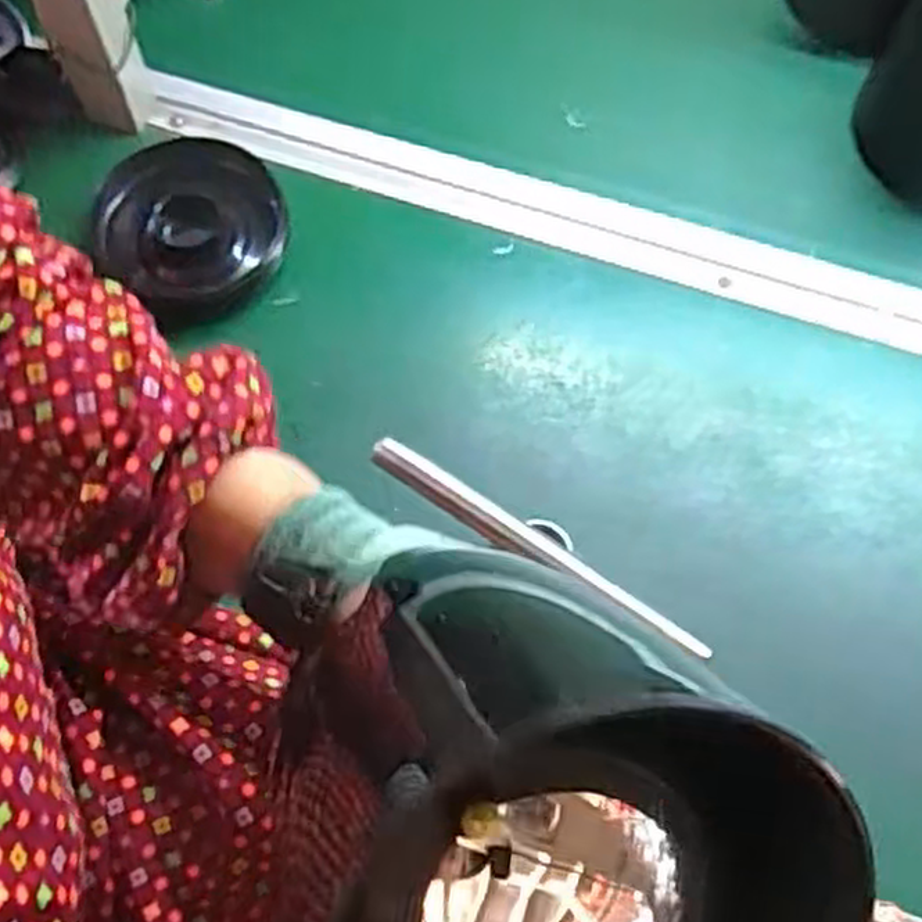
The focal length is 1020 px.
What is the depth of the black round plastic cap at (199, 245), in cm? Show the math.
Opposite edges: (86, 233), (289, 233)
Physical size: about 13.0 cm
Apparent size = 289 - 86 = 203 px
Depth = focal length * physical size / apparent size = 1020 * 13.0 / 203 = 65.3 cm
